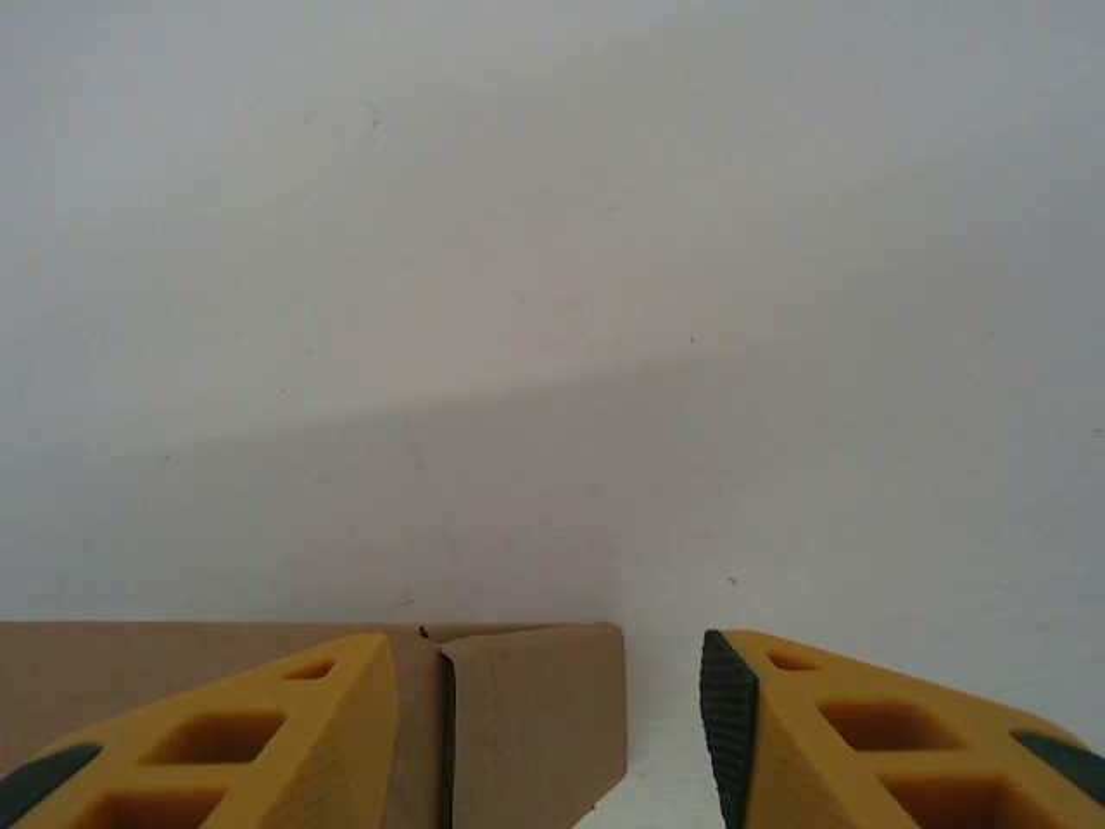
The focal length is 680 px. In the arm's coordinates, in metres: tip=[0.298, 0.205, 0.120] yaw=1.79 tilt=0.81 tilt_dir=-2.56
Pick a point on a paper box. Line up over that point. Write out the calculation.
Paper box: at (527, 717)
Going straight down, the gripper lands at: (693, 642)
Error right in the image: about -0.021 m
Error up in the image: about -0.012 m
Image right, in the arm's axes = (cos(yaw), sin(yaw)) = (cos(1.79), sin(1.79)) = (-0.217, 0.976)
Image up, in the arm's axes = (-sin(yaw), cos(yaw)) = (-0.976, -0.217)
Move = error right * image right + error up * image up = -0.021 * (-0.217, 0.976) + (-0.012) * (-0.976, -0.217) = (0.016, -0.018) m
New position = tip + move = (0.298, 0.205) + (0.016, -0.018) = (0.314, 0.187) m
Distance to move = sqrt(0.016^2 + (-0.018)^2) = 0.024 m
Lined up before moving (within 0.02 m)? 0.024 >= 0.02, so no
